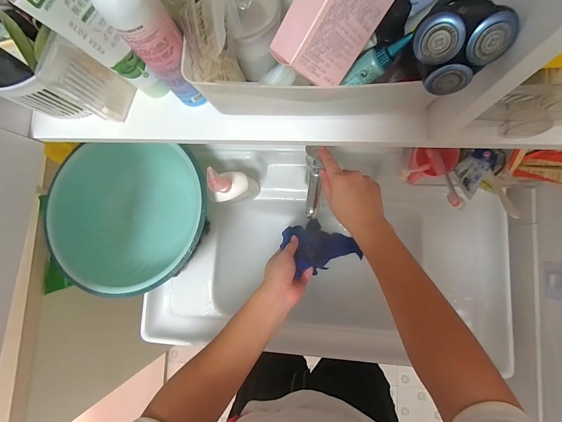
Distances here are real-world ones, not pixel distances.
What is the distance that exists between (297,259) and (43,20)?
1.391 feet

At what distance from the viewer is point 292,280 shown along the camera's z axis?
460 mm

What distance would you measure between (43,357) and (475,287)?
1.08 metres

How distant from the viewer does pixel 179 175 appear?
0.67 meters

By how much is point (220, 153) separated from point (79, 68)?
35.0 centimetres

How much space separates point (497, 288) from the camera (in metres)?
0.56

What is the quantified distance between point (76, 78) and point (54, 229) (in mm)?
398

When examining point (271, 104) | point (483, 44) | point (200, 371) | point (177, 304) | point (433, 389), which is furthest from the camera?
point (177, 304)

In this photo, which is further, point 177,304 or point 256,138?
point 177,304

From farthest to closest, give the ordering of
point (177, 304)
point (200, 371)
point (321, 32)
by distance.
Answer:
1. point (177, 304)
2. point (200, 371)
3. point (321, 32)

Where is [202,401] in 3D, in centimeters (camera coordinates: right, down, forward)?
(-10.3, 24.9, 35.6)

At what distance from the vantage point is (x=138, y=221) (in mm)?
659

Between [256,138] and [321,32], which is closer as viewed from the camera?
[321,32]

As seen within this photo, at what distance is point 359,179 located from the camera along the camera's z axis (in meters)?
0.42

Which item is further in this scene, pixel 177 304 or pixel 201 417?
pixel 177 304

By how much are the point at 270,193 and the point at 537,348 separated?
626mm

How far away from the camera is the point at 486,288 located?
0.58 m

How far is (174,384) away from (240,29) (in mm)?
436

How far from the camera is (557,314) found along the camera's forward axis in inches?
18.90

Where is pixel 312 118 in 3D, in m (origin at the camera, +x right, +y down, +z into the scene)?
(0.038, -0.112, 0.327)

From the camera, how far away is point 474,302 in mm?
593

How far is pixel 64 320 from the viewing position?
759mm

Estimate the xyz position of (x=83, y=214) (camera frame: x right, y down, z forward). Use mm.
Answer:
(-439, 7, 601)
